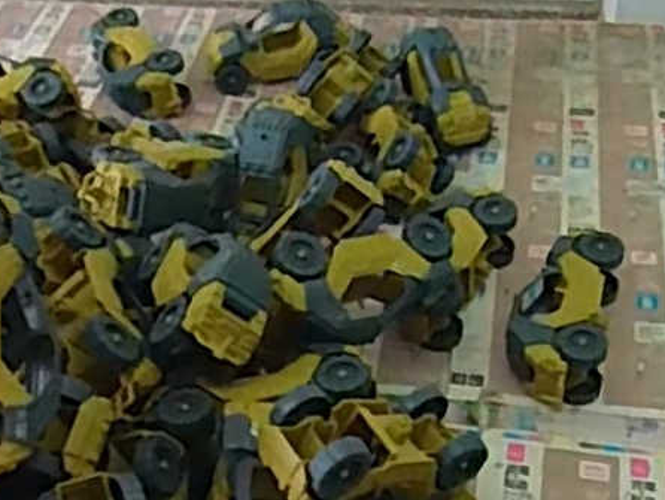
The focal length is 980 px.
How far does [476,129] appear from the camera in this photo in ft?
3.24

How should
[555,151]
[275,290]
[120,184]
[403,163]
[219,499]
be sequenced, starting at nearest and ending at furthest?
1. [219,499]
2. [275,290]
3. [120,184]
4. [403,163]
5. [555,151]

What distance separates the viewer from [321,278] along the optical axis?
720 mm

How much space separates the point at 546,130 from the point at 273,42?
0.33 meters

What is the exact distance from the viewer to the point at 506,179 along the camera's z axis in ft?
3.23

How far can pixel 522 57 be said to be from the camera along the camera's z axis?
3.686 feet

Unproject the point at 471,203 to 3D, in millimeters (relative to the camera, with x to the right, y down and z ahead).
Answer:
(127, -42, 884)

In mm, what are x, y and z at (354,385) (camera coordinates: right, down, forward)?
(15, 95, 679)

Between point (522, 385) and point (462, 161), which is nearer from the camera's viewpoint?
point (522, 385)

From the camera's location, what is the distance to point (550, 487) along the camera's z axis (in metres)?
0.74

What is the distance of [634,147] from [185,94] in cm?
49.9

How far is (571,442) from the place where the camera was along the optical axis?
0.76 meters

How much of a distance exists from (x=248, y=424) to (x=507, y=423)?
0.25 m

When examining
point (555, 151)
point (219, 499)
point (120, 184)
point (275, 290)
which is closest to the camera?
point (219, 499)

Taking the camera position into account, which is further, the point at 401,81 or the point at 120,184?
the point at 401,81

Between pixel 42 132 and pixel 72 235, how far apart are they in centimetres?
27.1

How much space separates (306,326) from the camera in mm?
710

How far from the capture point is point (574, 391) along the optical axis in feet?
2.59

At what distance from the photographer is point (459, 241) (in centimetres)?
85.2

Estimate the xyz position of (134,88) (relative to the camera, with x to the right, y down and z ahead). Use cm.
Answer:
(-21.4, -17.5, 107.2)

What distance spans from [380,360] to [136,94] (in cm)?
44.9

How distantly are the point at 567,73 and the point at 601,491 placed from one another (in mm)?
532

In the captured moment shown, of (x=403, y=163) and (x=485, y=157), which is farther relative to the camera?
(x=485, y=157)
